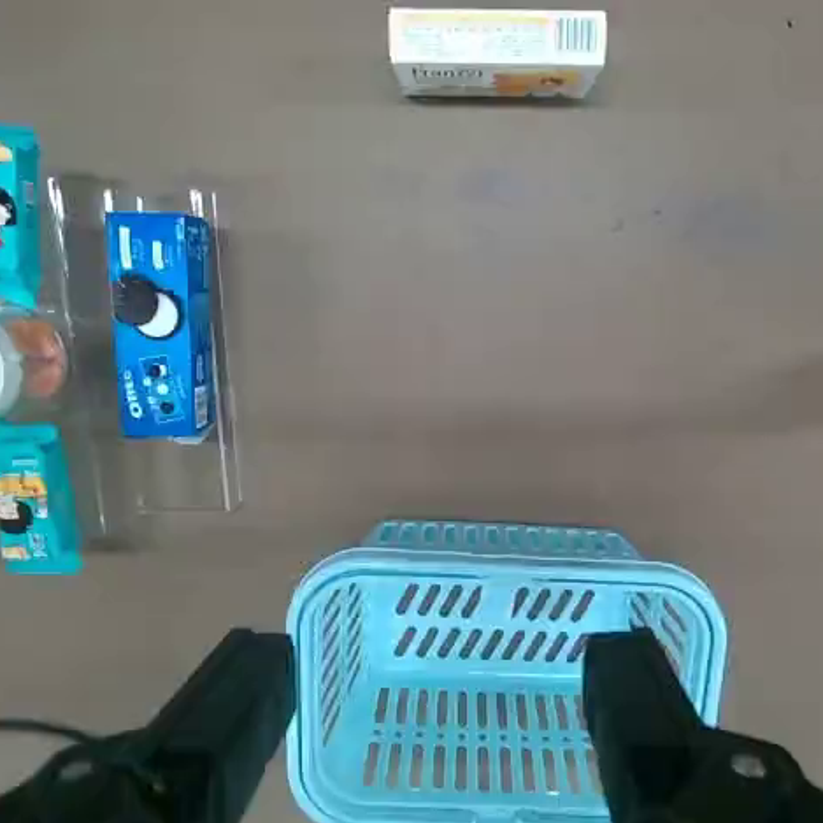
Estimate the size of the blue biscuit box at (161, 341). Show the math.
Real size ≈ 17.3 cm
Edges: (157, 213), (164, 436)
Size in pixels = sqrt((164 - 157)^2 + (436 - 213)^2) = 223 px
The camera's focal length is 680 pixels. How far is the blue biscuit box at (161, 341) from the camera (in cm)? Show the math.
Distance = focal length * real size / size in pixels = 680 * 17.3 / 223 = 52.8 cm
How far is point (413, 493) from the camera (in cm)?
65.0
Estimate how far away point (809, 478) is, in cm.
65.6
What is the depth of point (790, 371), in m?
0.633
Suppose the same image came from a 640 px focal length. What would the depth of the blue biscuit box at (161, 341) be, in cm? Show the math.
Distance = focal length * real size / size in pixels = 640 * 17.3 / 223 = 49.7 cm
